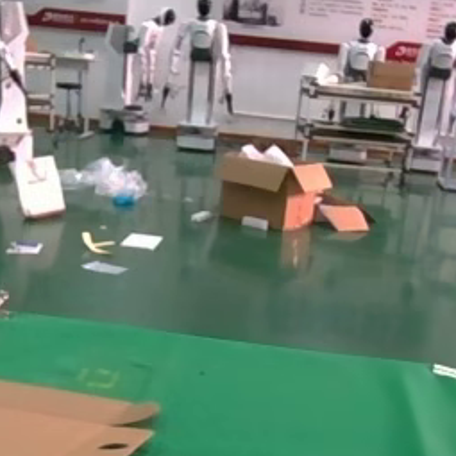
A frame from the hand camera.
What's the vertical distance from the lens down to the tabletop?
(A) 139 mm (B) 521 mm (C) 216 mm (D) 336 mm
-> (D)
